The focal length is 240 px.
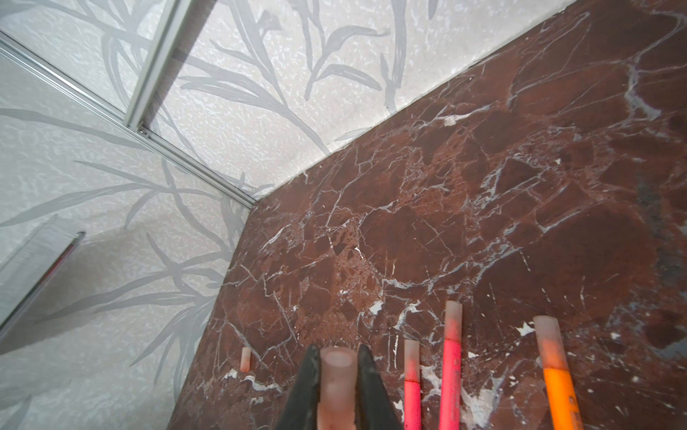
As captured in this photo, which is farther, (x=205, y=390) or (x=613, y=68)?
(x=205, y=390)

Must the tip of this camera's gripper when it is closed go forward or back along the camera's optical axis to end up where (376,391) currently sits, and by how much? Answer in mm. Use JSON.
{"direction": "back", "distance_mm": 26}

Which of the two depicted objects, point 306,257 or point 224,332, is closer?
point 306,257

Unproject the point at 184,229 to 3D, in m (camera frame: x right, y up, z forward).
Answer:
(-0.453, -0.036, 0.733)

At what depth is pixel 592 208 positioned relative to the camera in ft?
0.706

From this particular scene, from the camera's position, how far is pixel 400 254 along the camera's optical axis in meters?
0.331

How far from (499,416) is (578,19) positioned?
448 millimetres

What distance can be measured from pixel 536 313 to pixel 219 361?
0.565 metres

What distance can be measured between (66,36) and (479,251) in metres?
0.880

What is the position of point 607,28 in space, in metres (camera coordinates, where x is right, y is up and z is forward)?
(0.319, 0.206, 0.283)

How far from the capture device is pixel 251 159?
2.434 ft

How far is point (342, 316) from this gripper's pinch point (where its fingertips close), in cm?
27.0

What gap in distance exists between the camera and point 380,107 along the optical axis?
541mm

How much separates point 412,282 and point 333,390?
23.8cm

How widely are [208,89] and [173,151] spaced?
0.884 feet

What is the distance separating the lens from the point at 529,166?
269 millimetres

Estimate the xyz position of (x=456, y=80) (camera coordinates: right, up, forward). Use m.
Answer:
(0.213, 0.223, 0.421)

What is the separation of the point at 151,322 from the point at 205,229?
0.271m

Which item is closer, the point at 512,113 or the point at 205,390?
the point at 512,113

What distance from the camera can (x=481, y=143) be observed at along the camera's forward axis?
0.326 metres

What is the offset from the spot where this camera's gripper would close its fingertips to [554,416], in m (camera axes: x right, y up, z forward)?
(0.155, -0.079, 0.074)

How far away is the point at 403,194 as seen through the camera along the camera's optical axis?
380 mm

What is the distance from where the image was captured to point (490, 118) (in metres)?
0.335

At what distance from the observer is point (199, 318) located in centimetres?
70.1

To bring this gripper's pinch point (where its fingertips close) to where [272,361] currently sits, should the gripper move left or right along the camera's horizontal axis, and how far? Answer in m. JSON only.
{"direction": "left", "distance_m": 0.102}

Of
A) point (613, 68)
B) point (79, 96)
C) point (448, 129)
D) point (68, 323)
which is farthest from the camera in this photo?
point (79, 96)

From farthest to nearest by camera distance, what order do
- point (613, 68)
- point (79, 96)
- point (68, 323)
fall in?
point (79, 96)
point (68, 323)
point (613, 68)
